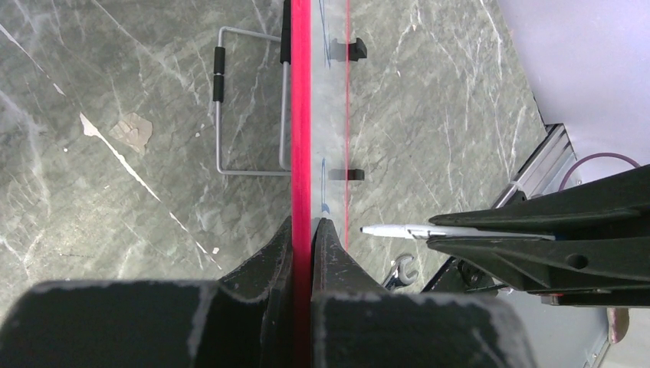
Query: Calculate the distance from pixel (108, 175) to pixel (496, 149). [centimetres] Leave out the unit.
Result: 56.3
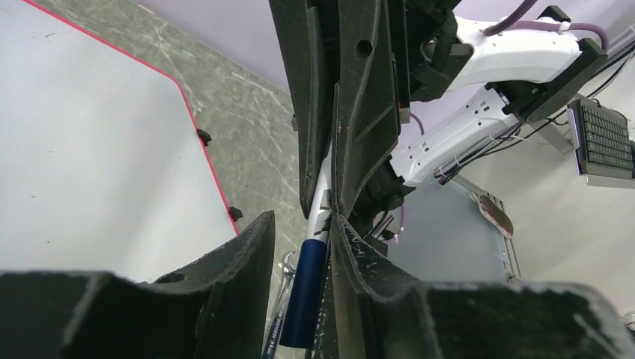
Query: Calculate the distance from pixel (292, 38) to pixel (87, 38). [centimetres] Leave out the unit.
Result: 41.2
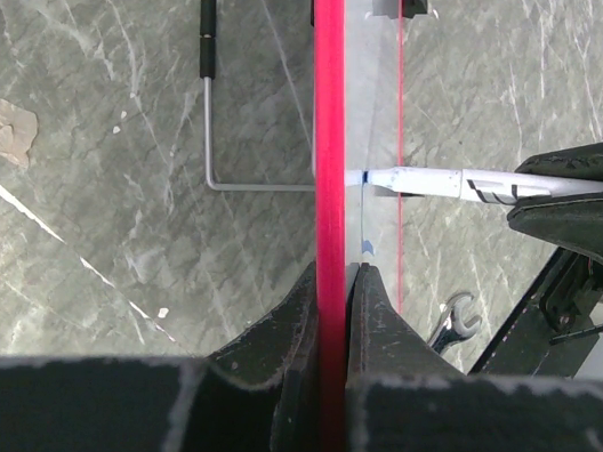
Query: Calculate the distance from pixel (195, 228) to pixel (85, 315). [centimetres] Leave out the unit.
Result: 8.5
